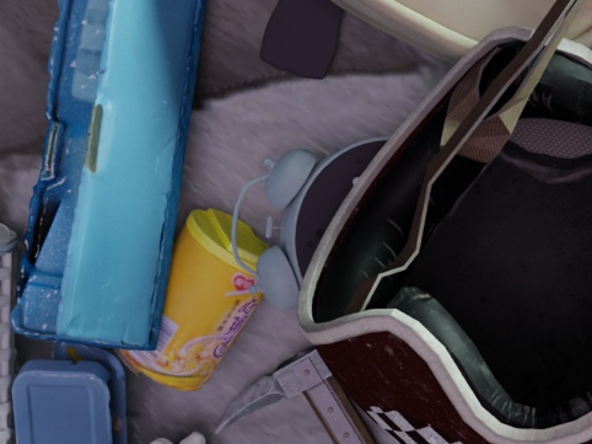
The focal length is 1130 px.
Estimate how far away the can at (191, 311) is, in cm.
72.0
